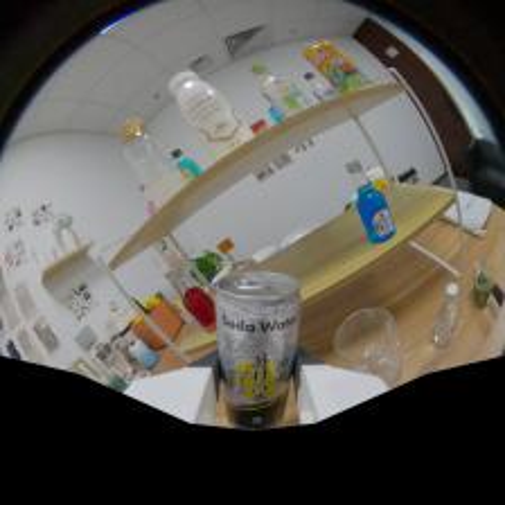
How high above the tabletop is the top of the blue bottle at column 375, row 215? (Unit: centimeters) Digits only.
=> 25.0
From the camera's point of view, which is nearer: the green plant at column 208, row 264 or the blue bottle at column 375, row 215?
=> blue bottle
